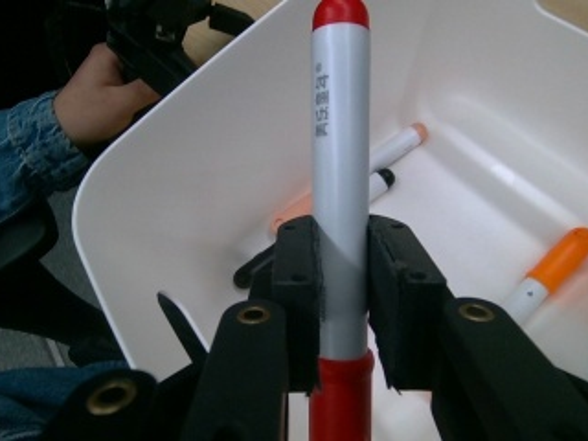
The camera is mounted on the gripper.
Prompt: Which one is deeper in the image, the spot at (305, 65) or the spot at (15, 120)? Reply in plain English.
Response: The spot at (15, 120) is the more distant one.

Prompt: Which one is deeper in the image, the spot at (522, 245) or the spot at (100, 263)? Reply in plain English.
Response: The spot at (522, 245) is the more distant one.

Prompt: Which one is deeper in the image, the spot at (67, 184) or the spot at (228, 381)? Reply in plain English.
Response: The spot at (67, 184) is the more distant one.

Prompt: What distance separates the spot at (100, 263) from the spot at (497, 333) (inches)? Reply in plain English.
Response: About 6.4 inches, straight-line.

Prompt: In this picture, how far from the camera is the spot at (497, 333) (inches)? Reply in plain English.
Response: 2.4 inches, roughly.

